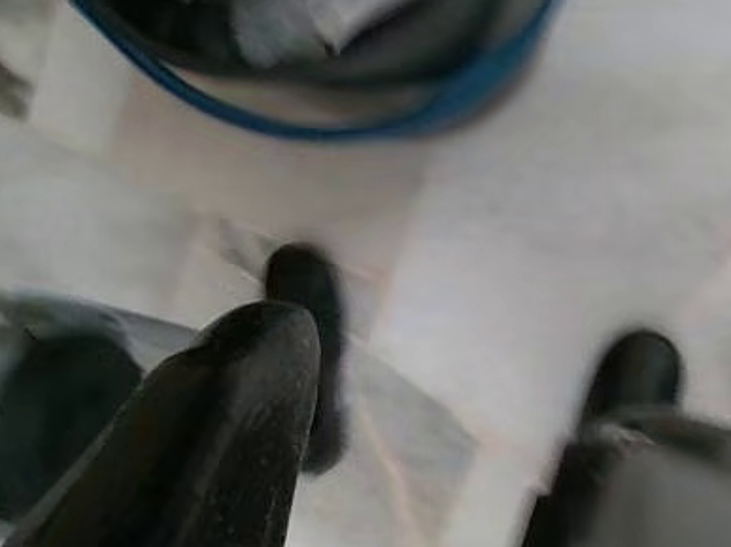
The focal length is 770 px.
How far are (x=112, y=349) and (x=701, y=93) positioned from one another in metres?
0.467

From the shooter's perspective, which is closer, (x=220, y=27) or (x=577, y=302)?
(x=220, y=27)

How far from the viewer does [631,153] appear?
59.2cm

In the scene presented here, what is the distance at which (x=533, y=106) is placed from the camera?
61.7 cm

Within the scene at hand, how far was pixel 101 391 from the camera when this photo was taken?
0.375m

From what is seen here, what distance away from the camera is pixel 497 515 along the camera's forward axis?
62.9 centimetres

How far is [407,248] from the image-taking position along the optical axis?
25.82 inches

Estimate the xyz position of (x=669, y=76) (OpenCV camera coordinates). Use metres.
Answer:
(0.243, -0.158, 0.583)

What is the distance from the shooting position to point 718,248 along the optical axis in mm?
574

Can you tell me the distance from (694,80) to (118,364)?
46.8cm

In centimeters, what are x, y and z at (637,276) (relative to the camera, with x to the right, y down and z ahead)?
(21.9, 0.2, 59.3)

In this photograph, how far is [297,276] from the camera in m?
0.656

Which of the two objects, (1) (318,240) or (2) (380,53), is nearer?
(2) (380,53)

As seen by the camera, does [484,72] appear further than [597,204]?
No

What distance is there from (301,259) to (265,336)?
1.896 feet

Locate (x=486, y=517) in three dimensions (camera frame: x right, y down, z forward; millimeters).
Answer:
(102, 206, 632)

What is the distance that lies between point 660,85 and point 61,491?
0.604 meters

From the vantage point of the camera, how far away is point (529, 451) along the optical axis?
62.1cm

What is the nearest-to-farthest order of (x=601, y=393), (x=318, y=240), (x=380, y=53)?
(x=380, y=53), (x=601, y=393), (x=318, y=240)

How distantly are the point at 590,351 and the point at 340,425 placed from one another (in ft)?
0.740

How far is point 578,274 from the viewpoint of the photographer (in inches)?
23.91

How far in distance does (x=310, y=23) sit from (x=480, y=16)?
0.318 ft

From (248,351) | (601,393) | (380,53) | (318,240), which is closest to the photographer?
(248,351)
